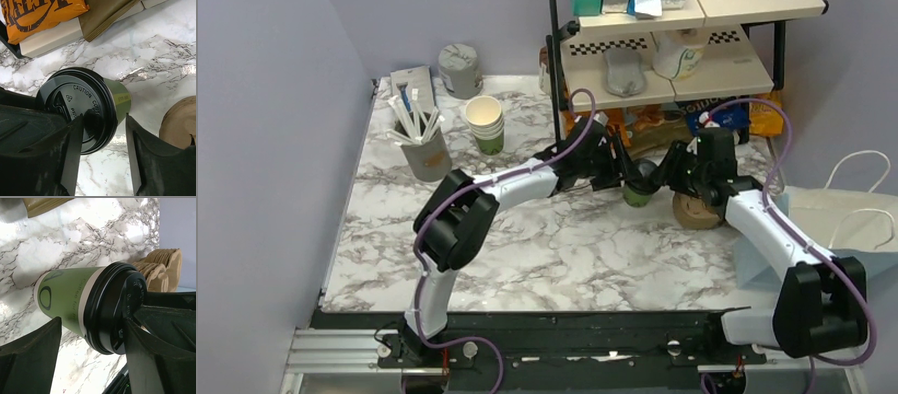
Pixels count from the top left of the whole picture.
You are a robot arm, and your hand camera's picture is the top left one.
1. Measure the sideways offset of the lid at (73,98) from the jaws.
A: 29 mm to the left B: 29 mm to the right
A
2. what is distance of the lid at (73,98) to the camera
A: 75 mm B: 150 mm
B
